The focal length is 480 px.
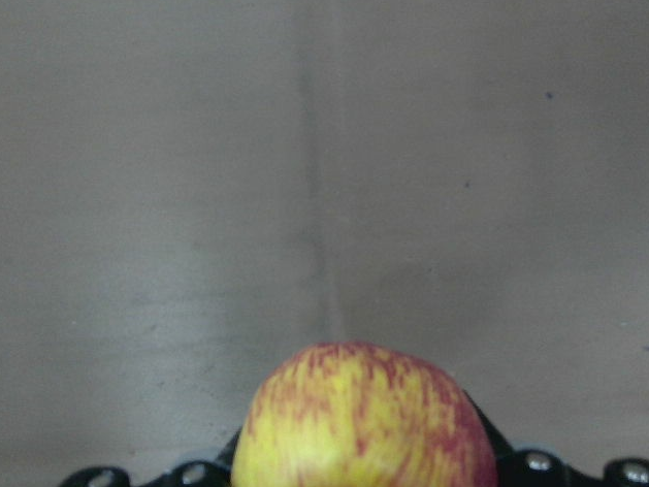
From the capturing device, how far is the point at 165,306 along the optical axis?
196 mm

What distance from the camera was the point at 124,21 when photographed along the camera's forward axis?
19.3 centimetres

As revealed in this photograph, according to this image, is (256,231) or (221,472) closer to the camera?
(221,472)

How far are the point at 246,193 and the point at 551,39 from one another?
0.137 metres

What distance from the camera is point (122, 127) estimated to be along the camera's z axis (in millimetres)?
195

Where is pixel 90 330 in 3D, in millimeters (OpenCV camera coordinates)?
(-97, 36, 198)

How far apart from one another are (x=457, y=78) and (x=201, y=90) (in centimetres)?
10.3

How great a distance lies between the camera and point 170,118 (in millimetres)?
194

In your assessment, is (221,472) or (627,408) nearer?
(221,472)

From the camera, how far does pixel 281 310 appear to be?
19.5 cm

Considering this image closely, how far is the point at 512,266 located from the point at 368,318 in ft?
0.203

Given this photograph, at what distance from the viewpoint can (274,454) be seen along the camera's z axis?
107 mm

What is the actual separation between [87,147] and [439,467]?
0.578ft

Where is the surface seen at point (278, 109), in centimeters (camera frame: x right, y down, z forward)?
(-1.9, -5.4, 19.3)

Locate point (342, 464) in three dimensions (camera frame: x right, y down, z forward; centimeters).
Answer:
(0.4, 4.7, 10.2)

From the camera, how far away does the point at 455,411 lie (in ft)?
0.380

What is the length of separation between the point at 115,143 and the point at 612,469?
19.7 cm

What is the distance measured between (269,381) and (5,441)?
14.6 centimetres

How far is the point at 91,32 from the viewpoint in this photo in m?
0.193

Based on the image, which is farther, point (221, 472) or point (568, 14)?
point (568, 14)

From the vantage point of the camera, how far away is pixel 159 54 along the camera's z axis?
0.633ft
